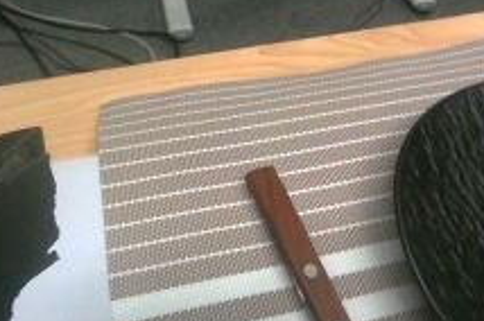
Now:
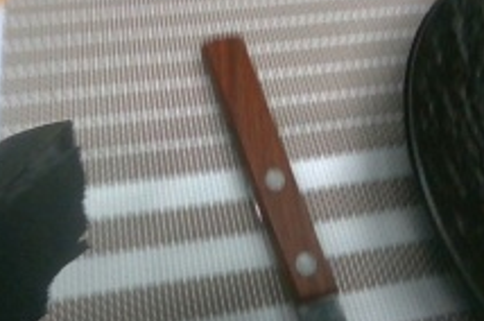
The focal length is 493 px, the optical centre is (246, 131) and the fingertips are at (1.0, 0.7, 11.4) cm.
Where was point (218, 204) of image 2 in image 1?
[269, 291]
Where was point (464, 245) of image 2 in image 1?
[447, 307]
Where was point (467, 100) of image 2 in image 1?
[440, 201]
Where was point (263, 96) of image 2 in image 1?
[294, 208]
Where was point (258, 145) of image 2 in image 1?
[295, 244]
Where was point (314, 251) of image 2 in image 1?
[344, 320]
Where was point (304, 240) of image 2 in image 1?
[336, 312]
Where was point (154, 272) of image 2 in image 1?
out of view
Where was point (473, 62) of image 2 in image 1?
[442, 172]
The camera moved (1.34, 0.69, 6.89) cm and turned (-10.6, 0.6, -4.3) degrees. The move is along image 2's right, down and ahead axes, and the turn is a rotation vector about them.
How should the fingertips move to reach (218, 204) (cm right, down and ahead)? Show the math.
In image 1: (269, 291)
Lens distortion: small
With the camera's turn undone = (269, 291) rotated by (10.6, -0.6, 4.3) degrees = (255, 196)
Shift in x = 255 - 218 = 37 px
Pixels from centre = 255 - 246 = 9 px
Depth = (focal length × move right - pixels from centre × move ahead) / shift = (493 × 1.34 - 9 × 6.89) / 37 = (660.62 - 62.01) / 37 = 598.61 / 37 = 16.2 cm
Right of the camera = (x - centre x) × depth / focal length = (218 - 246) × 16.2 / 493 = -0.9 cm
Down from the camera = (y - centre y) × depth / focal length = (204 - 131) × 16.2 / 493 = 2.4 cm
From the fingertips = (right, down, depth) - fingertips = (-0.9, 2.4, 16.2) - (1.0, 0.7, 11.4) = (-1.9, 1.7, 4.8) cm
Between the fingers? no
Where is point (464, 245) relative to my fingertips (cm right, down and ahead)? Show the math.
In image 1: (447, 307)
Lens distortion: small
With the camera's turn undone = (447, 307) rotated by (10.6, -0.6, 4.3) degrees = (422, 222)
Shift in x = 422 - 464 = -42 px
Pixels from centre = 422 - 246 = 176 px
Depth = (focal length × move right - pixels from centre × move ahead) / shift = (493 × 1.34 - 176 × 6.89) / (-42) = (660.62 - 1212.64) / (-42) = -552.02 / (-42) = 13.1 cm
Right of the camera = (x - centre x) × depth / focal length = (464 - 246) × 13.1 / 493 = 5.8 cm
Down from the camera = (y - centre y) × depth / focal length = (245 - 131) × 13.1 / 493 = 3.0 cm
From the fingertips = (right, down, depth) - fingertips = (5.8, 3.0, 13.1) - (1.0, 0.7, 11.4) = (4.8, 2.3, 1.7) cm
Between the fingers? no
